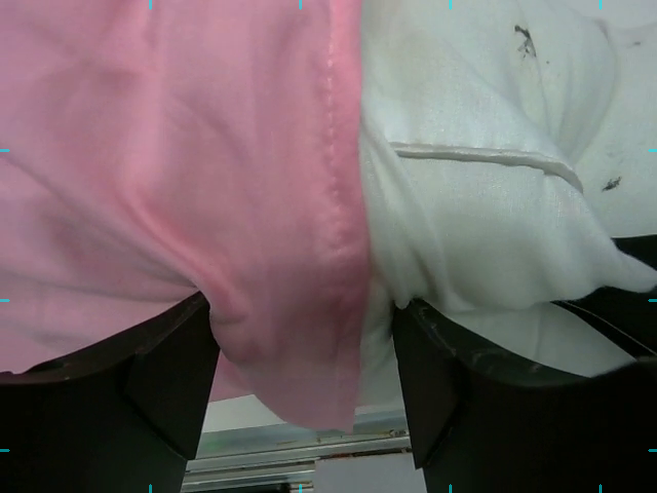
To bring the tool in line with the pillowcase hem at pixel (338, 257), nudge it right.
